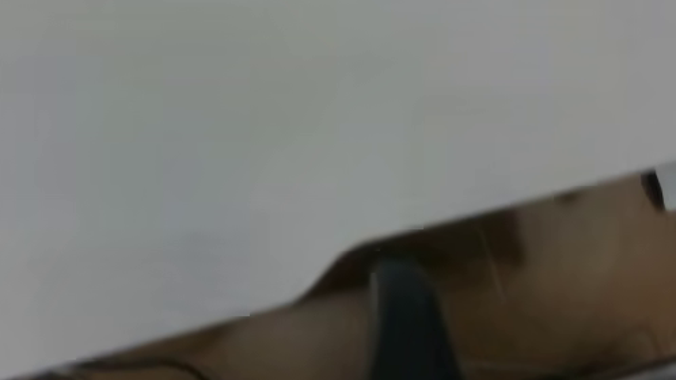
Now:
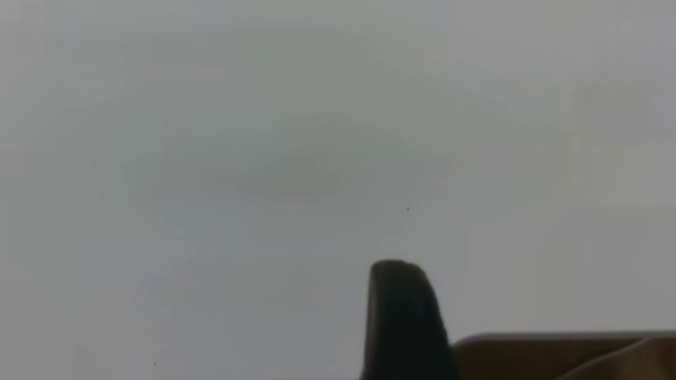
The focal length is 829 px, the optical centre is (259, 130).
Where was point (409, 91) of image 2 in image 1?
[257, 31]
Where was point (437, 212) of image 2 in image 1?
[304, 144]
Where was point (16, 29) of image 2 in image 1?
out of view
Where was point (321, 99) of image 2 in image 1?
[175, 57]
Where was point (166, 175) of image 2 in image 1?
[43, 167]
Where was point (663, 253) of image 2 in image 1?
[503, 136]
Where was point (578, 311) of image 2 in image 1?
[439, 206]
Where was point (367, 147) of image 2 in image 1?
[228, 95]
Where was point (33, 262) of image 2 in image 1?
out of view
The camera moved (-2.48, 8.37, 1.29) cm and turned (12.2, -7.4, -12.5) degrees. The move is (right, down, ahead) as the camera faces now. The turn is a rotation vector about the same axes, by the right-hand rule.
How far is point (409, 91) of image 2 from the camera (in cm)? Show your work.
Match in image 1: (257, 31)
Lens distortion: small
Without the rotation = (257, 31) rotated by (-12.2, 7.4, 12.5) degrees = (366, 221)
Parallax in y = 221 − 91 = 130 px
Pixels from centre = 221 − 130 = 91 px
Depth = (focal length × move down − pixels from centre × move ahead) / parallax = (829 × 8.37 − 91 × 1.29) / 130 = (6938.73 − 117.39) / 130 = 6821.34 / 130 = 52.5 cm
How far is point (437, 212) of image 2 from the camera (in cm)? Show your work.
Match in image 1: (304, 144)
Lens distortion: small
Without the rotation = (304, 144) rotated by (-12.2, 7.4, 12.5) degrees = (391, 346)
Parallax in y = 346 − 212 = 134 px
Pixels from centre = 346 − 130 = 216 px
Depth = (focal length × move down − pixels from centre × move ahead) / parallax = (829 × 8.37 − 216 × 1.29) / 134 = (6938.73 − 278.64) / 134 = 6660.09 / 134 = 49.7 cm
